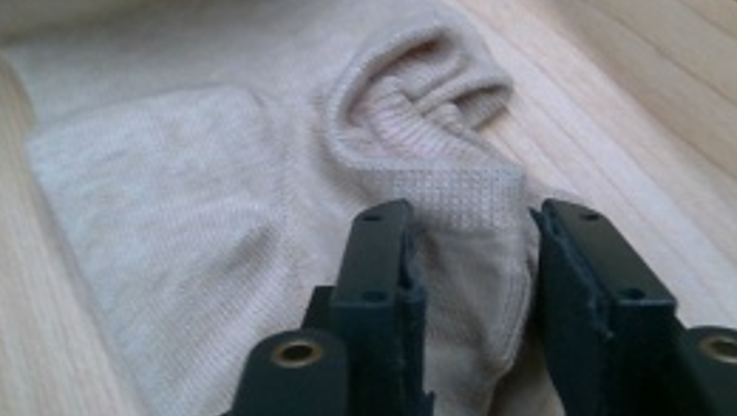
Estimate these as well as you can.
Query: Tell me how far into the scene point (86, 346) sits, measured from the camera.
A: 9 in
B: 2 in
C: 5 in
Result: C: 5 in
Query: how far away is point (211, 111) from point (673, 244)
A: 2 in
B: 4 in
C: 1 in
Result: B: 4 in
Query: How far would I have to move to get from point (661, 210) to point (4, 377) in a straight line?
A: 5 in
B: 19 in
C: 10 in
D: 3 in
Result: A: 5 in
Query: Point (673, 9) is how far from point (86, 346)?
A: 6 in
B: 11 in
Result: A: 6 in
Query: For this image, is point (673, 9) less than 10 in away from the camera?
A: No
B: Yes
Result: B: Yes
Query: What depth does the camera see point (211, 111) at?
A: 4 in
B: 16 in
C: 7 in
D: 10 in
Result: A: 4 in
